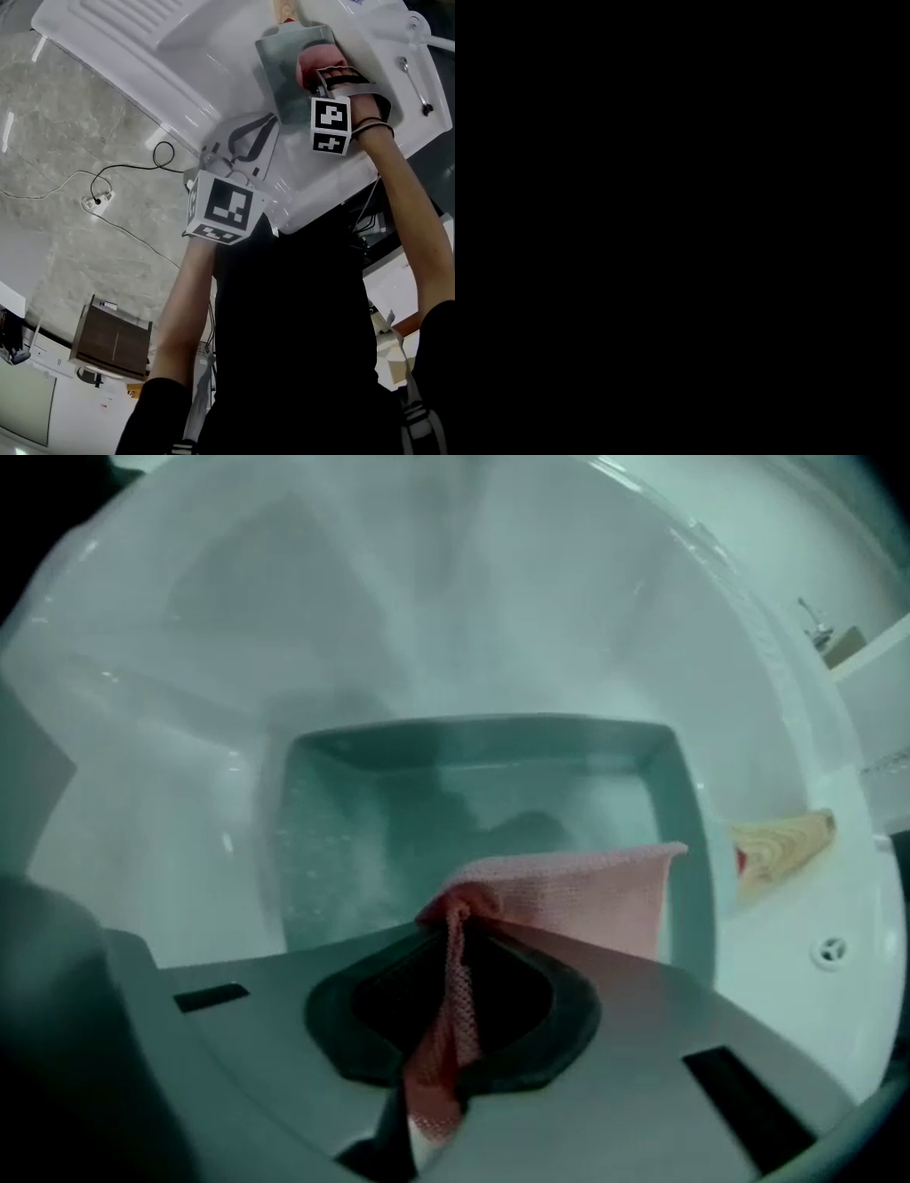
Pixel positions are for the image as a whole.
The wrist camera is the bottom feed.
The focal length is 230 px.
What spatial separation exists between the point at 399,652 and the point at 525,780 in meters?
0.106

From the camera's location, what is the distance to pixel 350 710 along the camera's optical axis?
128 millimetres

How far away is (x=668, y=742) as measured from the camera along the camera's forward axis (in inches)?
3.85

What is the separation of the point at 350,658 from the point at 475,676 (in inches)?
3.08

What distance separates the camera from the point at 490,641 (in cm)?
12.5

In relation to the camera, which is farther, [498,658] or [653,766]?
[498,658]

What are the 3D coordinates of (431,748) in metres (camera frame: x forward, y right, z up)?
(0.112, -0.012, 0.035)

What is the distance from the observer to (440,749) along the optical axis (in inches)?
4.47

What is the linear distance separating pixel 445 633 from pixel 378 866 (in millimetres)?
139

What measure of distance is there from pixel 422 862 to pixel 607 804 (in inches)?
4.33

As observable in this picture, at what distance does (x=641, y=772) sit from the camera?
0.121 metres

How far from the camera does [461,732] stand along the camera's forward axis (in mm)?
103

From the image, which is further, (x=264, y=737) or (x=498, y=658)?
(x=498, y=658)

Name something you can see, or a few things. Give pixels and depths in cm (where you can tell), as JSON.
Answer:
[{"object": "square grey pan", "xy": [478, 815], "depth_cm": 12.4}, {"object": "pink mesh scrubber", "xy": [588, 891]}]

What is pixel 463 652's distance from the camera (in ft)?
0.413

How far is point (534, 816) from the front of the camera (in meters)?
0.123

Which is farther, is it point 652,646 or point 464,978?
point 652,646

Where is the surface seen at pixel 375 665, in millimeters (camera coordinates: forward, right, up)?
(118, -48, 89)
